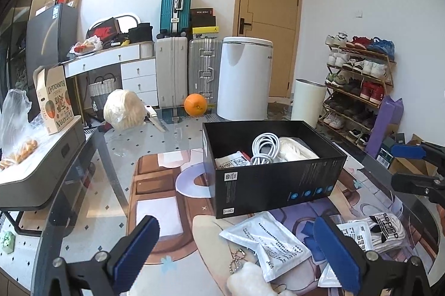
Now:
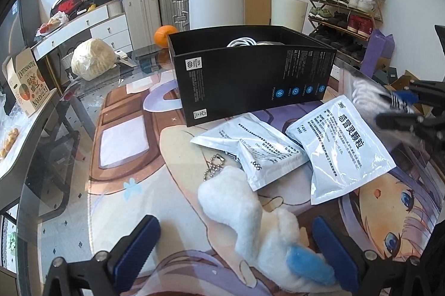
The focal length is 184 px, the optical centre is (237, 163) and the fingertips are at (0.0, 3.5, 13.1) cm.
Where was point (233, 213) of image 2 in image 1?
out of view
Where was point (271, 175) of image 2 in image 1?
[279, 271]
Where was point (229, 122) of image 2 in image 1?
[251, 221]
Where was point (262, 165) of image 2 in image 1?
[274, 264]
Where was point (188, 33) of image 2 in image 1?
[222, 125]
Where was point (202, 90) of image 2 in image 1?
[233, 195]
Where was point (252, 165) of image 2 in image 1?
[267, 264]
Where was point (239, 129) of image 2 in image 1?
[259, 228]
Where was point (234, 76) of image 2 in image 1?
[260, 186]
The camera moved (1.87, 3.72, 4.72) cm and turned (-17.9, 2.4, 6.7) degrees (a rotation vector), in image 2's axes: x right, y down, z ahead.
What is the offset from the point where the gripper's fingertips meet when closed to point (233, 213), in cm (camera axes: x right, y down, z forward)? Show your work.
Same point in image 1: out of view, so can't triangulate
Depth by eye ≈ 10.0 cm
Right of the camera = (x − centre x) × depth / focal length = (233 − 237) × 10.0 / 184 = -0.2 cm
Down from the camera = (y − centre y) × depth / focal length = (213 − 163) × 10.0 / 184 = 2.7 cm
Offset = (right, down, depth) − fingertips = (-0.2, 2.7, 10.0) − (0.0, 3.5, 13.1) = (-0.2, -0.8, -3.1) cm
If I closed now, would that point be between the fingertips? maybe
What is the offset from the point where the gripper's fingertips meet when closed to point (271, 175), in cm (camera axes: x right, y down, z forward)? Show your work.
Same point in image 1: (279, 271)
Lens distortion: too large to triangulate
Depth by eye ≈ 12.2 cm
Right of the camera = (x − centre x) × depth / focal length = (271 − 237) × 12.2 / 184 = 2.3 cm
Down from the camera = (y − centre y) × depth / focal length = (175 − 163) × 12.2 / 184 = 0.8 cm
Offset = (right, down, depth) − fingertips = (2.3, 0.8, 12.2) − (0.0, 3.5, 13.1) = (2.3, -2.7, -0.9) cm
If I closed now, would that point be between the fingertips? no
